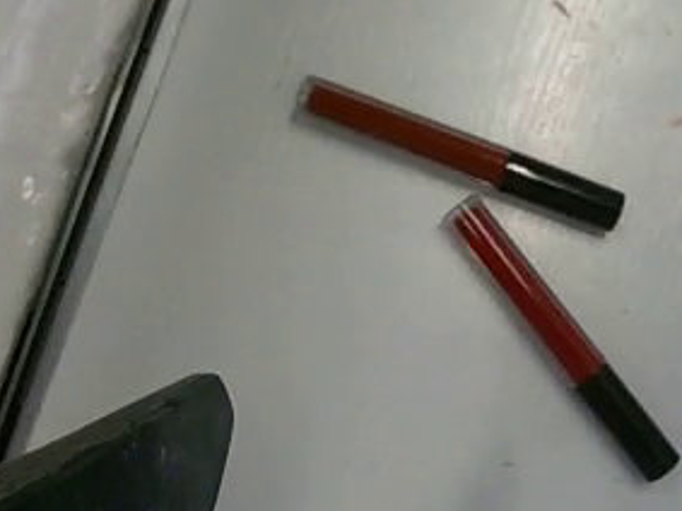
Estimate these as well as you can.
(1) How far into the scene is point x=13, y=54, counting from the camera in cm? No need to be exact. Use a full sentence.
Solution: The estimated depth of point x=13, y=54 from the camera is 30 centimetres.
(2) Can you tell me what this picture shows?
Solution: Two slim clear tubes with red contents and black caps, which look like lip gloss, lie on a pale surface near a dark gripper finger.
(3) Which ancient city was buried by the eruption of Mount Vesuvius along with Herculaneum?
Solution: Pompeii
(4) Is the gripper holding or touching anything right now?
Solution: No, the dark gripper finger in view isn't holding or touching any object.
